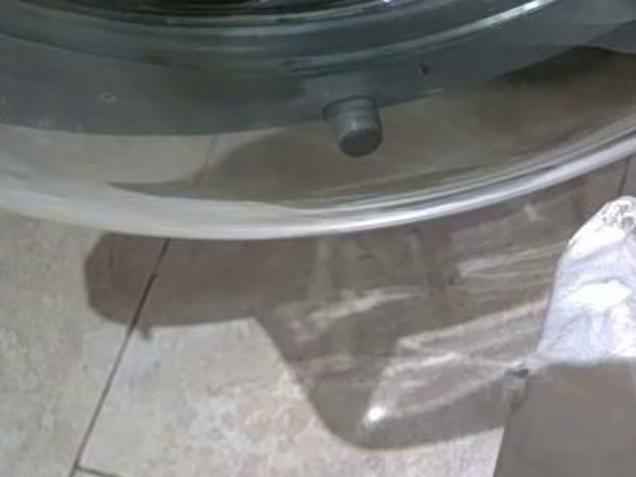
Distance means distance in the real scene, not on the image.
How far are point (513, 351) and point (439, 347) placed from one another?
2.23 inches

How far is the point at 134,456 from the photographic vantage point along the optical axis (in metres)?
0.766

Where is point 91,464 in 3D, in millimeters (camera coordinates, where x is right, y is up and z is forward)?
(-161, -166, 771)

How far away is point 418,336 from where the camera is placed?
75.8cm

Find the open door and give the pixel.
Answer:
(311, 161)

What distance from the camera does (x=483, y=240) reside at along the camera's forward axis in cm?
77.9

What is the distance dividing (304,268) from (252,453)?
0.150 metres

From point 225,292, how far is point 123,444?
0.135m

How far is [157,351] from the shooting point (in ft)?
2.612

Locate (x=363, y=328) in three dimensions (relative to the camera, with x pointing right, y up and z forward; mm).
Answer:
(35, -69, 769)

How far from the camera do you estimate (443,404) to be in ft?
2.402

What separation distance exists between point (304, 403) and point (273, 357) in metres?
0.044

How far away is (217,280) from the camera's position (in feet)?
2.661

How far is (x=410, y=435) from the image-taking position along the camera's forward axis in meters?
0.728

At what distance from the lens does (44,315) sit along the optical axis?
82.8 cm
